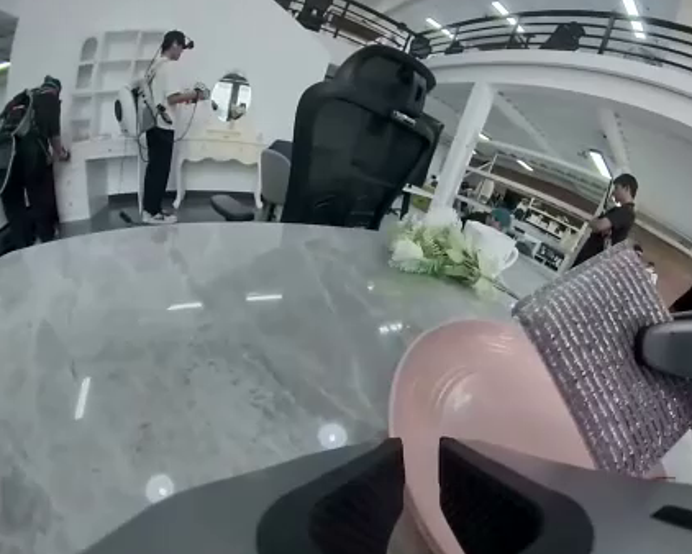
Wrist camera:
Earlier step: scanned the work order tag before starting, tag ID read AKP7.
Query: i need the depth for the plate seen at (487,402)
Result: From where the picture was taken, the plate seen at (487,402) is about 6.4 inches away.
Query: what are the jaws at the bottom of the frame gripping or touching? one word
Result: Plate
Query: Let me know the depth of the scrubber seen at (604,359).
Result: The range from the camera to the scrubber seen at (604,359) is 3.2 inches.
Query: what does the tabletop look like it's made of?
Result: It looks like polished marble or a marble-look stone.
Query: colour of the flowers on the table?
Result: White, with some green
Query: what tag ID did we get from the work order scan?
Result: AKP7
Query: What's the camera depth reading for the surface at (450,394)?
Result: From the lens, the surface at (450,394) is about 6.5 inches away.
